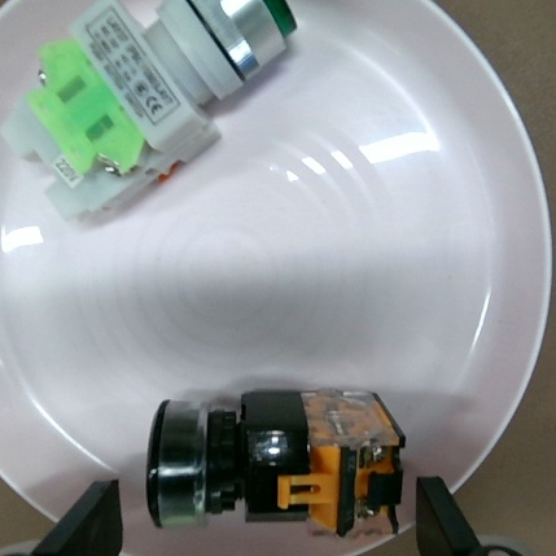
Q: With x growing to the right, is centre_x minus the green-topped switch at 143,88's x greater than zero?
A: yes
Q: If the camera photo were rotated 180 degrees, which side of the orange switch at 272,462 would the green-topped switch at 143,88 appear on: left or right?
A: right
